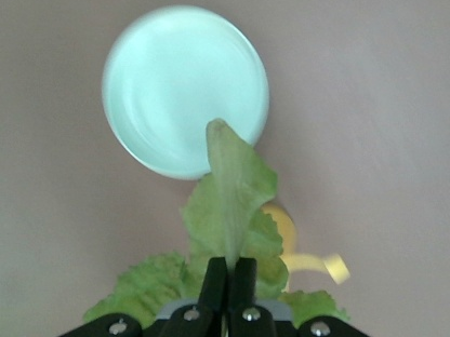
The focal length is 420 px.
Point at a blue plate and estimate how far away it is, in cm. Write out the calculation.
Location: (184, 70)
Opposite edges: (114, 131), (252, 46)
Span in pixels = √((252 - 114)² + (131 - 46)²) = 162 px
True span ≈ 19.8 cm
Depth = focal length × true span / span in pixels = 420 × 19.8 / 162 = 51.3 cm
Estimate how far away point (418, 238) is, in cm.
49.2
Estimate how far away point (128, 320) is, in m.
0.11
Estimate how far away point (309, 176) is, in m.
0.51
